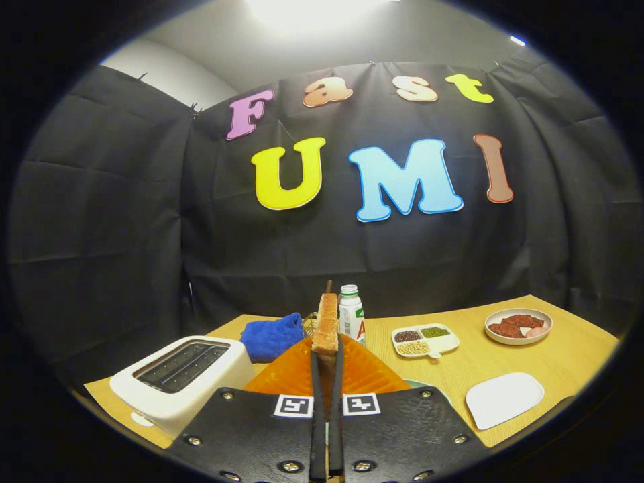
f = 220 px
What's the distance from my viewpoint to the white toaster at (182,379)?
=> The camera sees the white toaster at (182,379) at a depth of 0.161 m.
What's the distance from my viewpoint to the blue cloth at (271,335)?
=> The camera sees the blue cloth at (271,335) at a depth of 0.502 m.
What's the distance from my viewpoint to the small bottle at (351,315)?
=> The camera sees the small bottle at (351,315) at a depth of 0.446 m.
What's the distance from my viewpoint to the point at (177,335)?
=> The camera sees the point at (177,335) at a depth of 0.825 m.
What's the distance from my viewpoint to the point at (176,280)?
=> The camera sees the point at (176,280) at a depth of 0.895 m.
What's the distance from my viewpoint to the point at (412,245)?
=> The camera sees the point at (412,245) at a depth of 0.659 m.
